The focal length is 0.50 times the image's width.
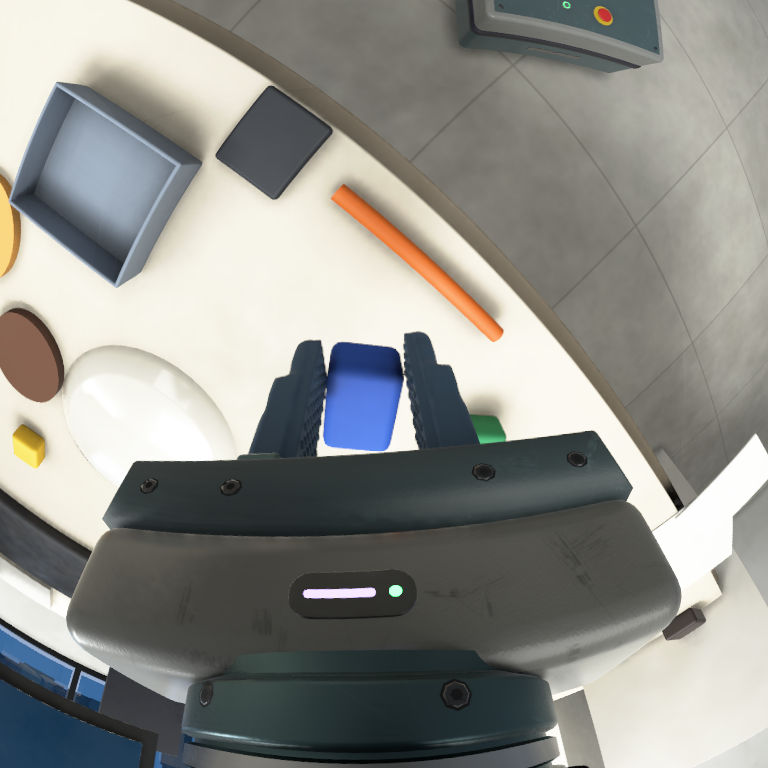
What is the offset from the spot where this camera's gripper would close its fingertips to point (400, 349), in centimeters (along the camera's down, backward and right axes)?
(-1.2, -10.5, 2.0)

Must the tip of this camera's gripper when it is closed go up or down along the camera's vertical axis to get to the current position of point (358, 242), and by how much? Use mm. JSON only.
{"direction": "up", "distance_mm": 76}

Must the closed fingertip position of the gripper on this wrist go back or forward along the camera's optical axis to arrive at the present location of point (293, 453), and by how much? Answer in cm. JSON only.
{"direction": "back", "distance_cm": 6.5}

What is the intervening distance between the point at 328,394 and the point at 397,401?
2.9 centimetres

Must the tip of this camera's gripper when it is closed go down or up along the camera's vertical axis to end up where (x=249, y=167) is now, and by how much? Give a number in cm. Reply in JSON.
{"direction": "up", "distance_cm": 11.4}

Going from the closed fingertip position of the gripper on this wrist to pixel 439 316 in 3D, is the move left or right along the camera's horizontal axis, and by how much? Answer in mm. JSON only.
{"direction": "right", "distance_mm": 46}

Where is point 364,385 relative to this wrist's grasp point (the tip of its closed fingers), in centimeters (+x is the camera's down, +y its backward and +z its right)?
(1.3, 0.9, 0.1)

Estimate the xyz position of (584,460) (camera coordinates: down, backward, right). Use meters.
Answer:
(0.016, -0.070, 0.041)

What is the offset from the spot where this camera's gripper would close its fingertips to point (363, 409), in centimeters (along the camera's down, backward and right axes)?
(2.3, 0.2, 0.0)

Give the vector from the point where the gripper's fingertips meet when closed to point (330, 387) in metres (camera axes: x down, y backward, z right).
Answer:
(0.013, 0.007, -0.014)

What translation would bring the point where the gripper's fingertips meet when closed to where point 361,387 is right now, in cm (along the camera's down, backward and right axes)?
(1.3, 0.8, -0.1)

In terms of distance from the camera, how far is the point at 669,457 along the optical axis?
1.512m

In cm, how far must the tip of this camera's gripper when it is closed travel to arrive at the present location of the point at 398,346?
10.6

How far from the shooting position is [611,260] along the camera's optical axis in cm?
99.0

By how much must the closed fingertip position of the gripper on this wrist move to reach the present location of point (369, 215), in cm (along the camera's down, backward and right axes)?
(-8.5, -4.2, 0.0)

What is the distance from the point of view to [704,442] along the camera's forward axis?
1490 mm

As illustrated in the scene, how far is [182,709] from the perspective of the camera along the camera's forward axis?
1283 mm

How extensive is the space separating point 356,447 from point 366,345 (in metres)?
0.047

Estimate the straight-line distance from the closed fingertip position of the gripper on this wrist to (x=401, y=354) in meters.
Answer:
0.110
